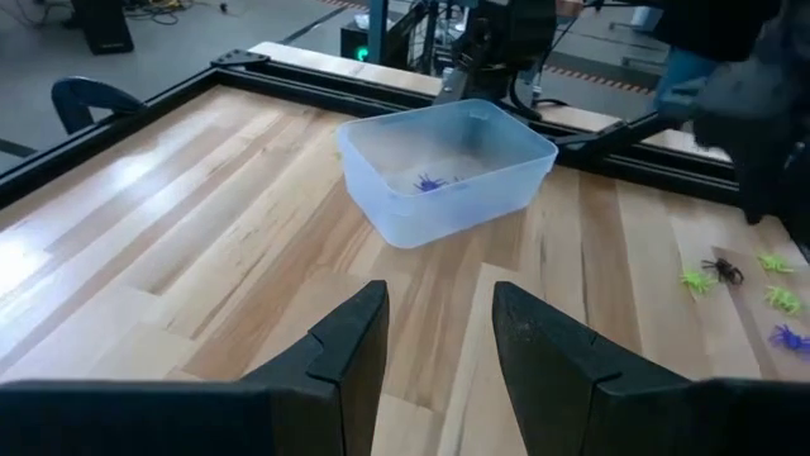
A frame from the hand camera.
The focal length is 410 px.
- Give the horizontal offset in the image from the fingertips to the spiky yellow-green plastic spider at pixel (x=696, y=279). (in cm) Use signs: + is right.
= +25.6
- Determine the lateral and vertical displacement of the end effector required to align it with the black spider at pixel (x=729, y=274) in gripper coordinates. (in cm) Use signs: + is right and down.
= +29.4, +11.4
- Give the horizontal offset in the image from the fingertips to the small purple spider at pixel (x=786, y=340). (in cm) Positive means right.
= +29.9
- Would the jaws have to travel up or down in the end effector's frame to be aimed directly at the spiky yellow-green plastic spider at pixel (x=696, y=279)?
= down
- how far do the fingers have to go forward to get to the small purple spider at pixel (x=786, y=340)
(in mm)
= 186
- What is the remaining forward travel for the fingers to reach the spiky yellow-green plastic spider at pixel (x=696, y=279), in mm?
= 242
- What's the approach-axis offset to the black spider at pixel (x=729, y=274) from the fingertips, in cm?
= 25.3
